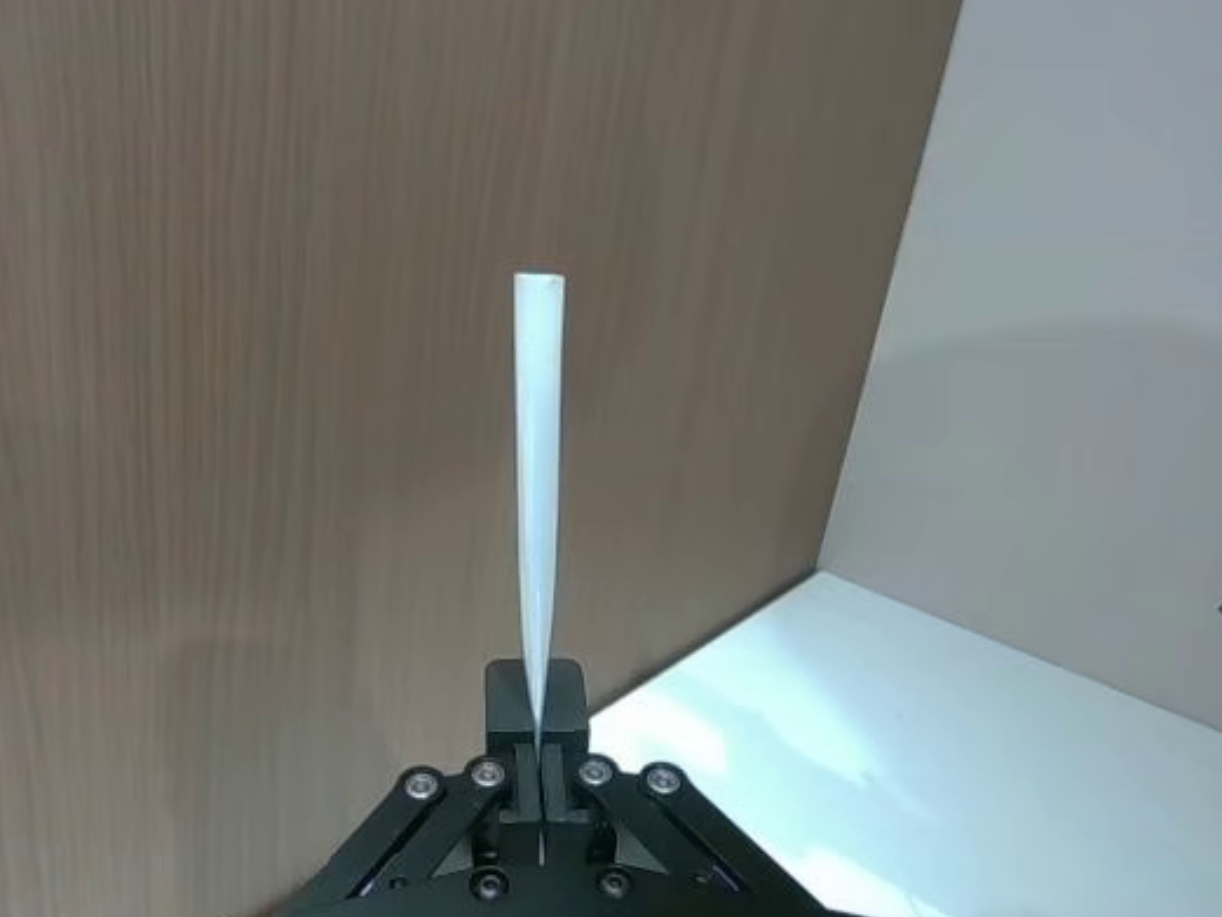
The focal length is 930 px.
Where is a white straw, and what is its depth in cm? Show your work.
Location: (538, 291)
Opposite edges: (539, 275), (539, 728)
Size in the image = 728 − 275 = 453 px
Actual size ≈ 7.8 cm
Distance from the camera = focal length × actual size ÷ size in the image = 930 × 7.8 ÷ 453 = 16.0 cm
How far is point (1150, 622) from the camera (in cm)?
69.0
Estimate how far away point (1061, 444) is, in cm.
69.7
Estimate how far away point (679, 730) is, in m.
0.584
